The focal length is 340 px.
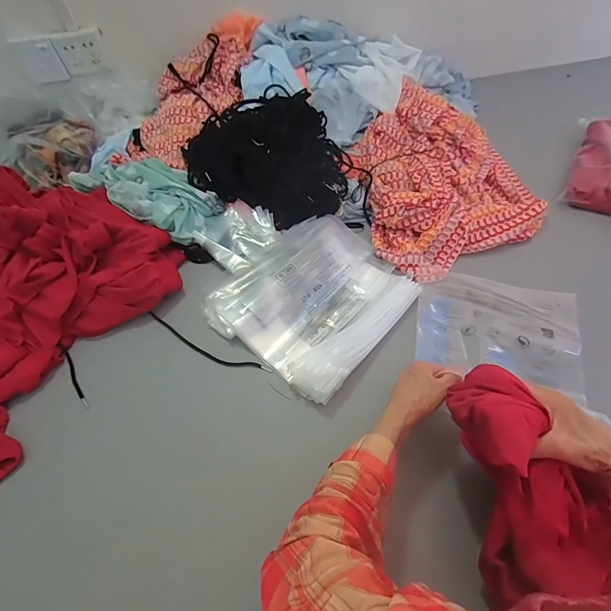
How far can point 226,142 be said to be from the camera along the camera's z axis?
2.161 ft

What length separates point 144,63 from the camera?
871 millimetres

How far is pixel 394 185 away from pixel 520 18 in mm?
866

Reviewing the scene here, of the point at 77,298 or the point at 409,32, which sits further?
the point at 409,32

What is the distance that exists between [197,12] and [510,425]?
1.023 metres

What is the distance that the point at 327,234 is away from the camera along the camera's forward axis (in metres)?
0.646

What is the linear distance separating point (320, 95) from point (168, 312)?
0.577m

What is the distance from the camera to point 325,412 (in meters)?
0.507

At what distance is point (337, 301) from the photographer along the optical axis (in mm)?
617

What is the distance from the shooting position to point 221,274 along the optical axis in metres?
0.650

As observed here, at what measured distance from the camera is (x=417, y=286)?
600 mm

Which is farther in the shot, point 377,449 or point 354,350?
point 354,350

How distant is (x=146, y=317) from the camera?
612 millimetres

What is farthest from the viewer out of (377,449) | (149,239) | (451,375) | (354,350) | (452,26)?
(452,26)

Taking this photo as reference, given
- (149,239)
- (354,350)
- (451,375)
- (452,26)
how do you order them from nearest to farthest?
(451,375), (354,350), (149,239), (452,26)

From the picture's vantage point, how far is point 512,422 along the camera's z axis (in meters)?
0.322

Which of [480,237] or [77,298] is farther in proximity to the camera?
[480,237]

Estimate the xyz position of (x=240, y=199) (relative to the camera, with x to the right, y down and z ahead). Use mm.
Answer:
(-135, -220, 713)

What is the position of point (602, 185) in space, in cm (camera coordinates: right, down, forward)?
(59.6, -24.1, 68.5)

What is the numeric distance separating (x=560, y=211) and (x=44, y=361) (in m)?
1.003

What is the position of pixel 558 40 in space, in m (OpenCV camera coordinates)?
(0.777, -0.812, 1.050)

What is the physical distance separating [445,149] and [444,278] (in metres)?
0.314

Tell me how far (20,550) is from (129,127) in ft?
2.908
